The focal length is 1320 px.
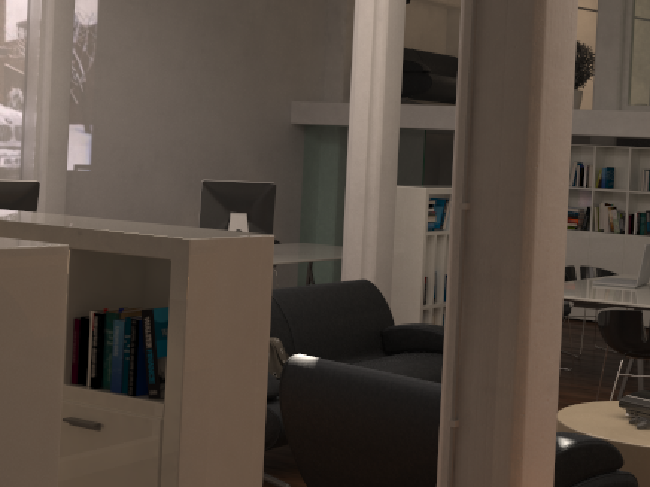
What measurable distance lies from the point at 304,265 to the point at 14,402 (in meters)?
16.8

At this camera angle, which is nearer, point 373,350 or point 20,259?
point 20,259

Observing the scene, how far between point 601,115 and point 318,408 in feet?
38.3

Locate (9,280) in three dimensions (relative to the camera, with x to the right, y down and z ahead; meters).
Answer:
(-1.02, 0.12, 4.35)

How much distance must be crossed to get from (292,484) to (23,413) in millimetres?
4783

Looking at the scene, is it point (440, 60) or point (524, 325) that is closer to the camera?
point (524, 325)

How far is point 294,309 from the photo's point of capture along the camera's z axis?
34.9 ft

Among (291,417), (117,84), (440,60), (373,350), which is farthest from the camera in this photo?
(440,60)

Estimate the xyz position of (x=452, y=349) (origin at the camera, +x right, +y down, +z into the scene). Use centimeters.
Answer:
(56, 46, 580)

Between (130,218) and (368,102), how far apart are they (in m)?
5.60

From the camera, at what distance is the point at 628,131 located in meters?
17.6

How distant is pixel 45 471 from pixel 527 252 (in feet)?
7.22

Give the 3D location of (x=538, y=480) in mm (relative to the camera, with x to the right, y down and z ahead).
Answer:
(939, 1037, 5818)

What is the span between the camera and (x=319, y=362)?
7.21 m

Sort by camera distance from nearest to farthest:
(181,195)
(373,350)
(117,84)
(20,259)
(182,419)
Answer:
(20,259)
(182,419)
(373,350)
(117,84)
(181,195)

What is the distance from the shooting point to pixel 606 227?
18.3 metres

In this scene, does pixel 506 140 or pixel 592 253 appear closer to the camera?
pixel 506 140

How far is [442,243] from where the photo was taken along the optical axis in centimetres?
1459

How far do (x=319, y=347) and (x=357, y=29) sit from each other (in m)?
4.18

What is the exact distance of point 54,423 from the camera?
457cm

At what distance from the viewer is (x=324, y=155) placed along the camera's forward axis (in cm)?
2094

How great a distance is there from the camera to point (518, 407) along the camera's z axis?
5.64 m

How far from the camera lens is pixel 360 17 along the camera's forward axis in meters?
13.5
